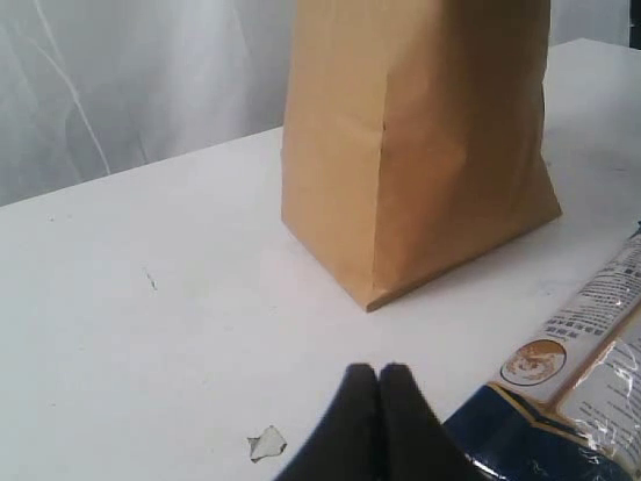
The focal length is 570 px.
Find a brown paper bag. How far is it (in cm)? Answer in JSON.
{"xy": [418, 140], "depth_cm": 35.6}
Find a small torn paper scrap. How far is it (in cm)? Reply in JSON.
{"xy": [268, 442], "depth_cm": 33.2}
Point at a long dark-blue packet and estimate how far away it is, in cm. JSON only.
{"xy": [627, 361], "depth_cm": 32.0}
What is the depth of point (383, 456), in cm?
9.1
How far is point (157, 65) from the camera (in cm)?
74.5
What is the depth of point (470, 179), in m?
0.40
